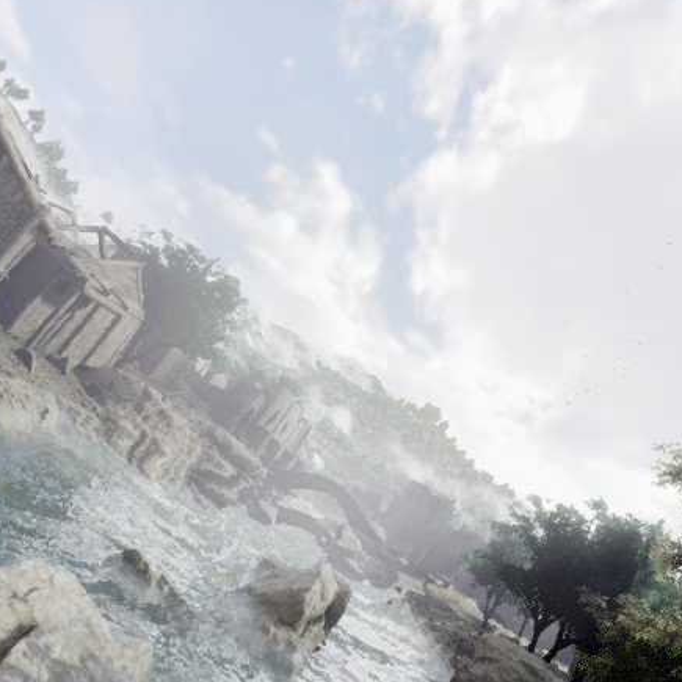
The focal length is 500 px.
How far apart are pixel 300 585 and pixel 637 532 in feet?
82.0

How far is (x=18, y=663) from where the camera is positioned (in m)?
8.54

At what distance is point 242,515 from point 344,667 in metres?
19.1

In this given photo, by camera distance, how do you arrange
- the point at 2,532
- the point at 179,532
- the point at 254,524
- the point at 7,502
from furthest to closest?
the point at 254,524 → the point at 179,532 → the point at 7,502 → the point at 2,532

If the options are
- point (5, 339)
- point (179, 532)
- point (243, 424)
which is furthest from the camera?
point (243, 424)

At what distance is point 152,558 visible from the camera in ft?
68.6

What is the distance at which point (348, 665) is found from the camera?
22.2 metres

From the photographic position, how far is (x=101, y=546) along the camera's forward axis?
1891 centimetres

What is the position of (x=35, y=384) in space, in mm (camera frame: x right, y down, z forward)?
(-15587, 2267, 27559)

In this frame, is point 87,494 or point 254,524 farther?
point 254,524

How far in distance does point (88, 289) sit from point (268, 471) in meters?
34.1

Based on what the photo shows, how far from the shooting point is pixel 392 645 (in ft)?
89.1

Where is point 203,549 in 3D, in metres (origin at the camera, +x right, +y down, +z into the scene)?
(-6.79, 10.50, 26.19)

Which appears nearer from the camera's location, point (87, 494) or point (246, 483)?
point (87, 494)

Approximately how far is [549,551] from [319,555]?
19122 millimetres

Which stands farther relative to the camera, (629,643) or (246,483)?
(246,483)

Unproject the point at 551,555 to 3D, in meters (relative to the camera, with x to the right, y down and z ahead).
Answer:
(13.42, 13.65, 30.91)

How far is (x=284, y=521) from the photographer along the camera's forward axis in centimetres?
4831

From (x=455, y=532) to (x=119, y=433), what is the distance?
40205 millimetres

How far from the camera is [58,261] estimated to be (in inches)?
1278

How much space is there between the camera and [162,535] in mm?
24020

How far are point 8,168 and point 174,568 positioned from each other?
1908 centimetres

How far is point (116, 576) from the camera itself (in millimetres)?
14871
